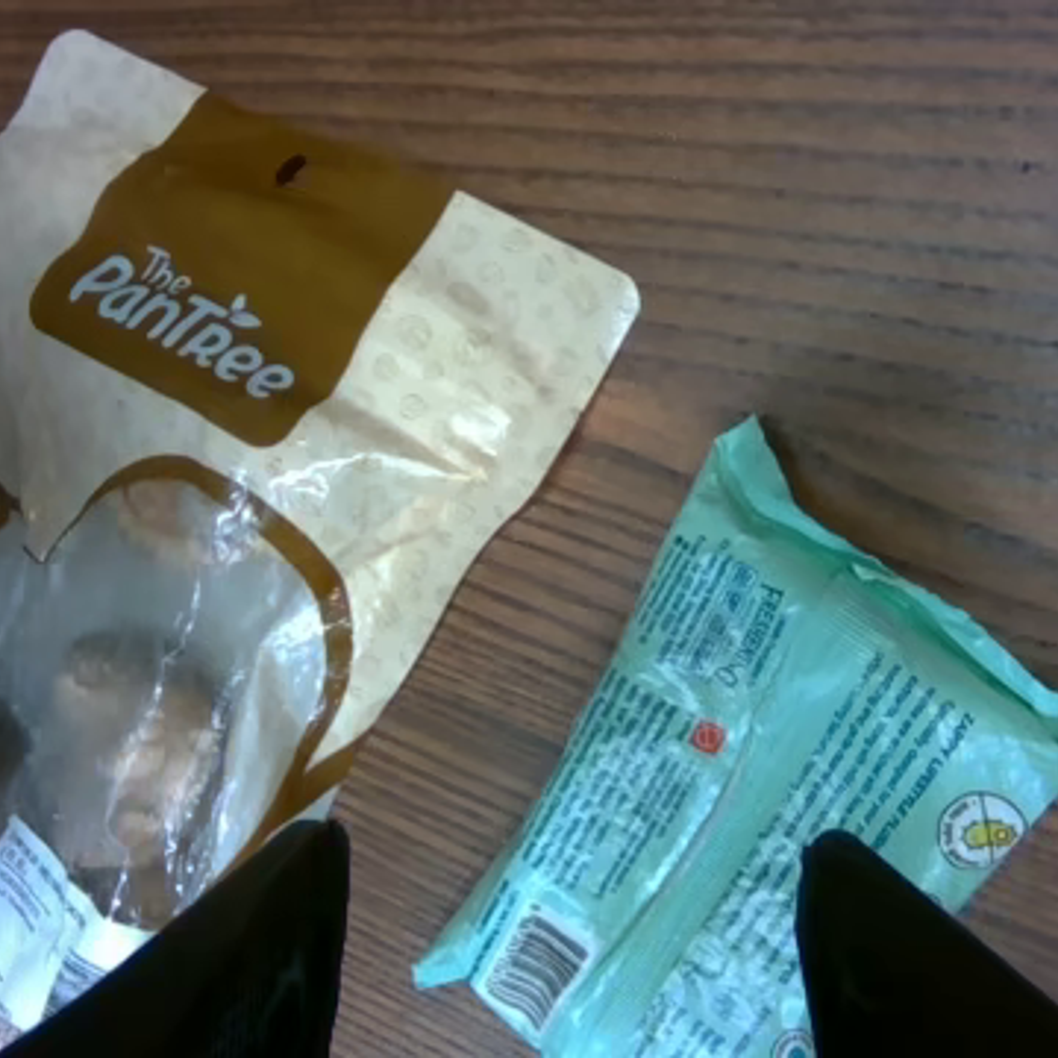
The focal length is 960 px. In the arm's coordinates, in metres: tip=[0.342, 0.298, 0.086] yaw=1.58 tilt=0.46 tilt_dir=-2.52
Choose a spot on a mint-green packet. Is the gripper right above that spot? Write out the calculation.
Mint-green packet: at (812, 706)
Spot straight below the gripper: (693, 712)
Error right in the picture ~ 0.020 m
Error up in the picture ~ 0.003 m
Picture right, in the arm's axes = (cos(yaw), sin(yaw)) = (cos(1.58), sin(1.58)) = (-0.009, 1.000)
Picture up, in the arm's axes = (-sin(yaw), cos(yaw)) = (-1.000, -0.009)
Move = error right * picture right + error up * picture up = 0.020 * (-0.009, 1.000) + 0.003 * (-1.000, -0.009) = (-0.003, 0.020) m
New position = tip + move = (0.342, 0.298) + (-0.003, 0.020) = (0.339, 0.318) m
Distance to move = sqrt((-0.003)**2 + 0.020**2) = 0.02022 m
Lined up (within 0.02 m)? 0.02022 >= 0.02, so no
